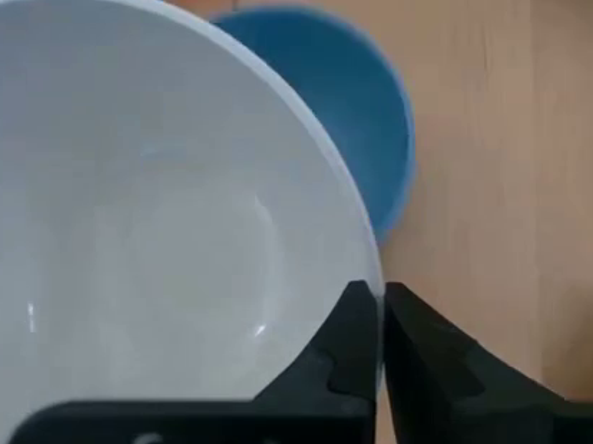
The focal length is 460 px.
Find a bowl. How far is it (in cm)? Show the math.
Pixel: (315, 49)
Endpoints: (273, 4), (410, 186)
Apparent span = sqrt((410 - 273)^2 + (186 - 4)^2) = 228 px
Real span ≈ 11.7 cm
Distance from the camera = focal length * real span / apparent span = 460 * 11.7 / 228 = 23.6 cm
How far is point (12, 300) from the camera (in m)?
0.142
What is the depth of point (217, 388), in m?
0.141
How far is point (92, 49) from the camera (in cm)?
10.7
